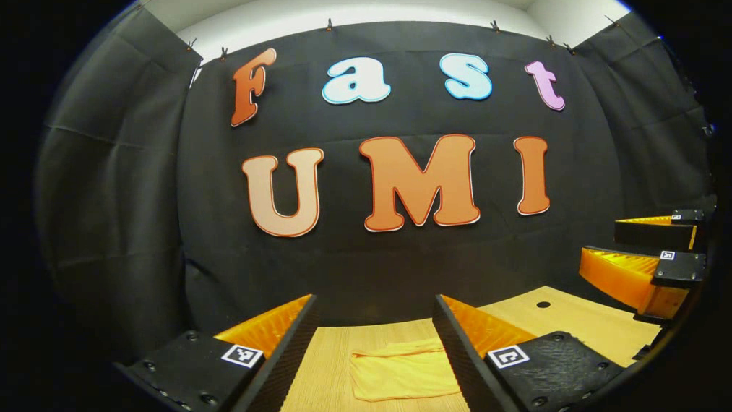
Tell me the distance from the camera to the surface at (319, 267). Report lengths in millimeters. approx. 659 millimeters
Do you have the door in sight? no
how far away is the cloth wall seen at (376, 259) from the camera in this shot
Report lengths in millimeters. approx. 662 millimeters
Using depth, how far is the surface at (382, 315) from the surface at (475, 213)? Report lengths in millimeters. approx. 480 millimeters
